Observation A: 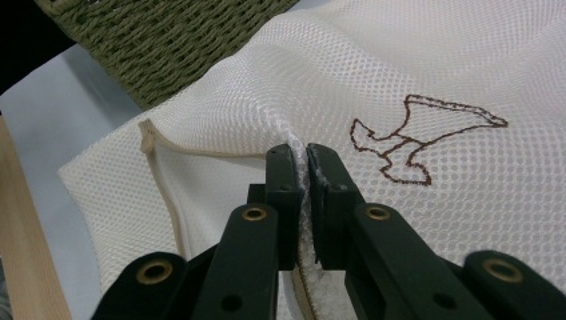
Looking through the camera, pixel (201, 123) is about 7 inches away.
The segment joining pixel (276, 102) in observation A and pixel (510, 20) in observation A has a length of 8 inches.
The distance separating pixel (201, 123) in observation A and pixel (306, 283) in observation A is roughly 5 inches.
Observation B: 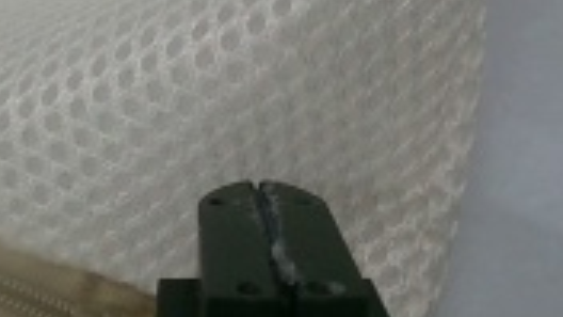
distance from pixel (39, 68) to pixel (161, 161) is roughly 1 inch
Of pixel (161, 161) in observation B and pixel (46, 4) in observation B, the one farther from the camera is pixel (46, 4) in observation B.
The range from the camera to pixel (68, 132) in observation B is 4 inches.
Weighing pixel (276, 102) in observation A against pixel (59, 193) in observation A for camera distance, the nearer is pixel (276, 102) in observation A.
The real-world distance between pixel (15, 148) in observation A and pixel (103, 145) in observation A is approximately 9 inches.
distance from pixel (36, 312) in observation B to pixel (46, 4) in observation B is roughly 2 inches
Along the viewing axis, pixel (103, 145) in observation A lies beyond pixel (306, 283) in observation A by 5 inches.
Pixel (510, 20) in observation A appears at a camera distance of 9 inches.
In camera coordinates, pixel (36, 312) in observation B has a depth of 4 inches.
